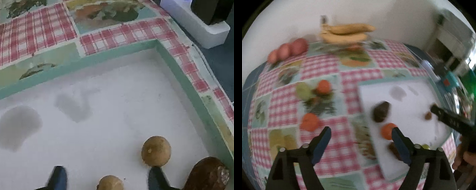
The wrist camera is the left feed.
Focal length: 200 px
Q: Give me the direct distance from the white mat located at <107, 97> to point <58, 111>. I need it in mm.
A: Around 54 millimeters, point to point.
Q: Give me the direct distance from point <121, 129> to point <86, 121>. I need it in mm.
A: Around 36 millimeters, point to point.
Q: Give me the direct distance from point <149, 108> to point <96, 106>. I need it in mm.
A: Around 54 millimeters, point to point.
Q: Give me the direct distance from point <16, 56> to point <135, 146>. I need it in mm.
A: Around 192 millimeters, point to point.
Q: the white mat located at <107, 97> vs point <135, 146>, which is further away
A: The white mat located at <107, 97> is farther.
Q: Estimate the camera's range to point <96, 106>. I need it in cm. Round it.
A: Approximately 21 centimeters.
